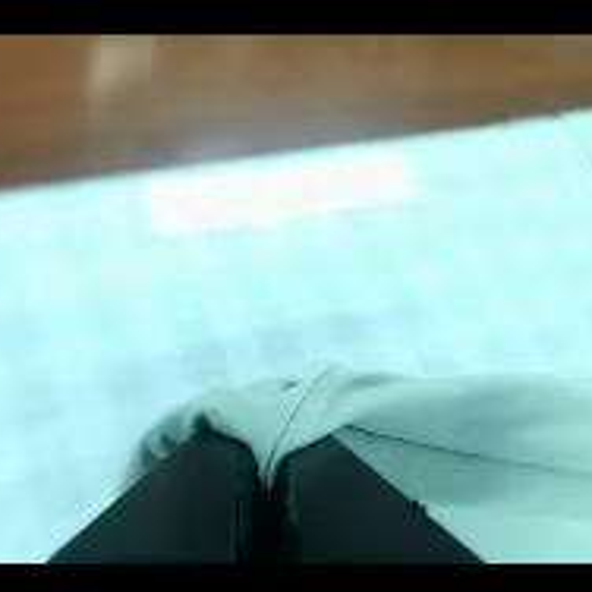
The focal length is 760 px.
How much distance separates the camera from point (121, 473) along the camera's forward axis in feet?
2.00

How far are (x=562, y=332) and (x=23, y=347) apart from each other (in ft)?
1.84

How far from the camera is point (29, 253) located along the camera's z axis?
2.287 feet

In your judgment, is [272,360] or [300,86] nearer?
[272,360]

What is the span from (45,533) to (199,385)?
181 millimetres

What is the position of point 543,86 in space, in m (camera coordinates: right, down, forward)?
(0.343, -0.292, 1.066)

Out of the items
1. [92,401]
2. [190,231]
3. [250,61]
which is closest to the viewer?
[92,401]

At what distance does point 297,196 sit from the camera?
831 mm

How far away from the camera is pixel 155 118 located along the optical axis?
83.0 centimetres

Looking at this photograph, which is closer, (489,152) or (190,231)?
(190,231)

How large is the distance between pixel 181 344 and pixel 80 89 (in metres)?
0.32

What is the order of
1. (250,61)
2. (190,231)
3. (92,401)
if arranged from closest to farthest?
1. (92,401)
2. (190,231)
3. (250,61)

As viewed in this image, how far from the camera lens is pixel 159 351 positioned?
0.68 metres

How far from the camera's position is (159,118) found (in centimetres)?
83.1

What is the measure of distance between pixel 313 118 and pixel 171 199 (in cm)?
22.3

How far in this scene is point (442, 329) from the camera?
790 mm

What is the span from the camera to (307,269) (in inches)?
30.77

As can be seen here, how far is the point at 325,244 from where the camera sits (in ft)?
2.65

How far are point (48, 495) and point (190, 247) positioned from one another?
0.927 ft

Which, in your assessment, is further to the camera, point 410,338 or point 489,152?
point 489,152

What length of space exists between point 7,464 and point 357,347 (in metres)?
0.34

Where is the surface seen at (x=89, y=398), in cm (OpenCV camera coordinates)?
(-17.5, 8.7, 63.7)

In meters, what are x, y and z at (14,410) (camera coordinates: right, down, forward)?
(-0.230, 0.094, 0.611)
